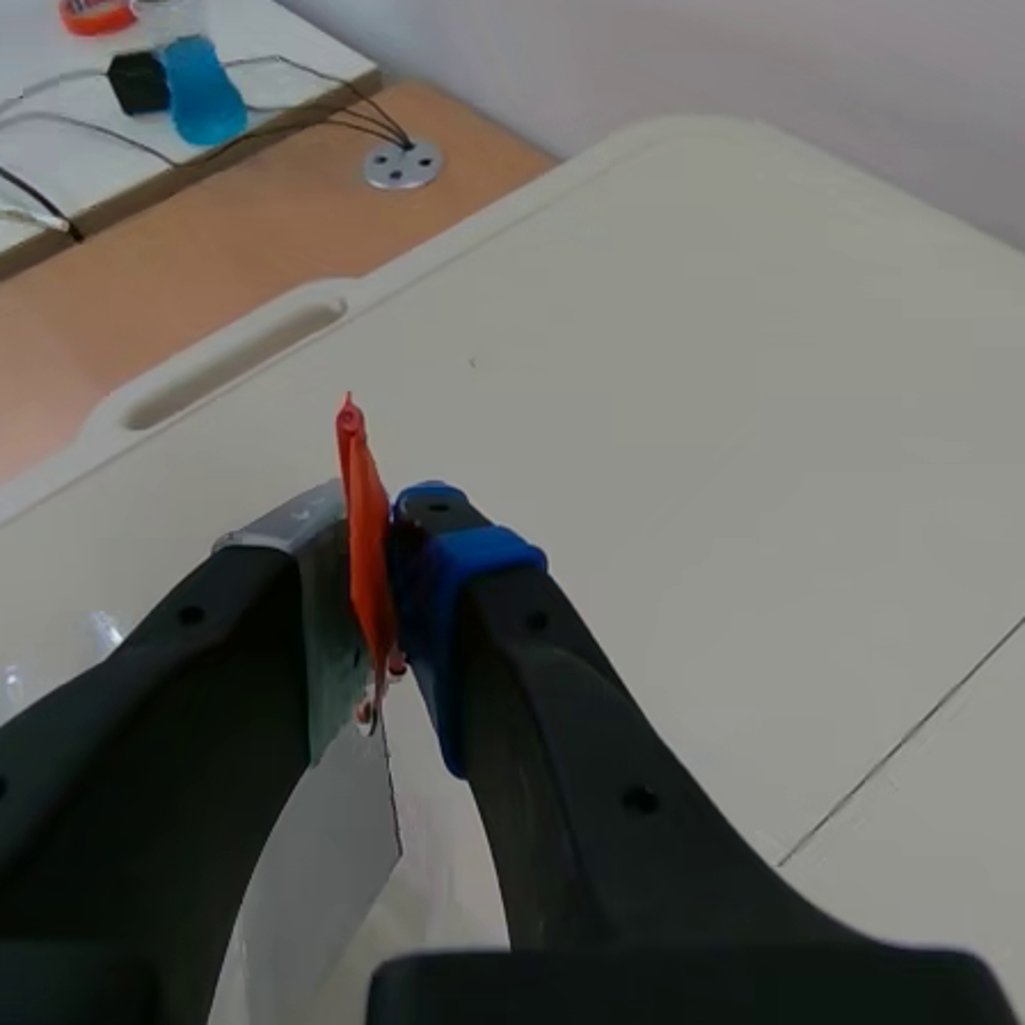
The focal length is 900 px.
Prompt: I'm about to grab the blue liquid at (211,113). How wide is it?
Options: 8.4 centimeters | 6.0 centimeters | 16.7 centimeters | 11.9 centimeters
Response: 6.0 centimeters

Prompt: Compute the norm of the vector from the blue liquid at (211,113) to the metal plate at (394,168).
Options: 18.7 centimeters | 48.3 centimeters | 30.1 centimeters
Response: 18.7 centimeters

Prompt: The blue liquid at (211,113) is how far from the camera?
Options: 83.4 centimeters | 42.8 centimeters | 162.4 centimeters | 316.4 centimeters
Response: 83.4 centimeters

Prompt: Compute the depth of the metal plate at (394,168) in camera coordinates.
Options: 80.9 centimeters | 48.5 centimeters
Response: 80.9 centimeters

